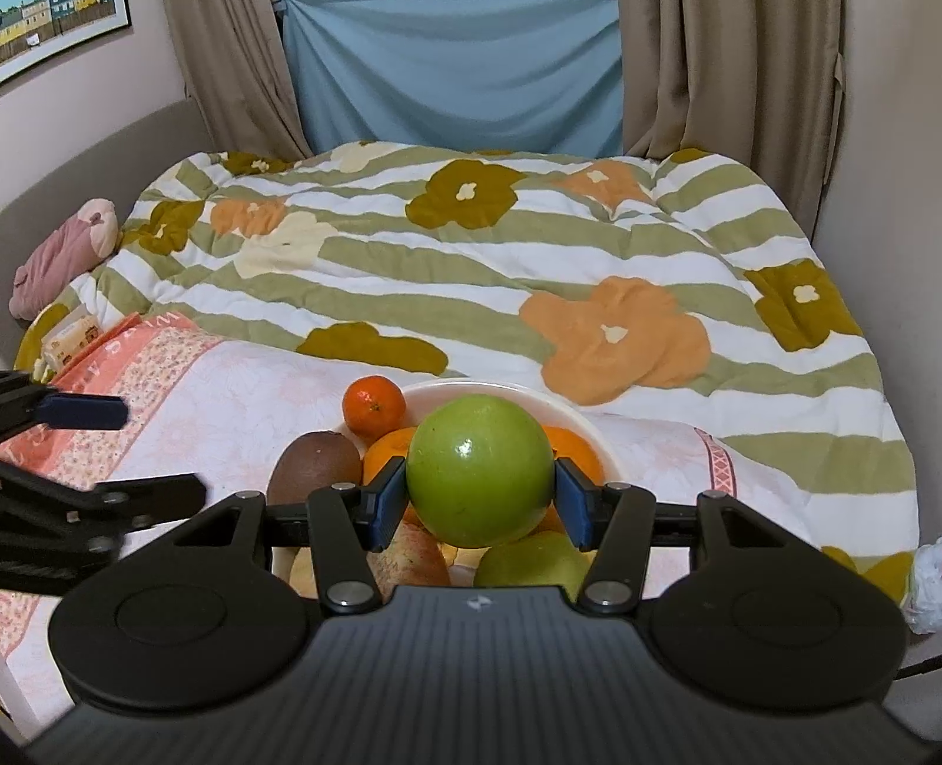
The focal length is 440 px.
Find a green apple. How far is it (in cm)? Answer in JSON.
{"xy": [478, 461], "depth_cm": 11.8}
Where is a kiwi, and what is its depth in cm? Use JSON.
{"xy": [315, 461], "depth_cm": 21.0}
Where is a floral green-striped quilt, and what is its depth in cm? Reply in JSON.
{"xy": [636, 288], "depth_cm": 65.2}
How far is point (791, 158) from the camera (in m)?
0.908
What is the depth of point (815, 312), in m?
0.547
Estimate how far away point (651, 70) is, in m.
0.854
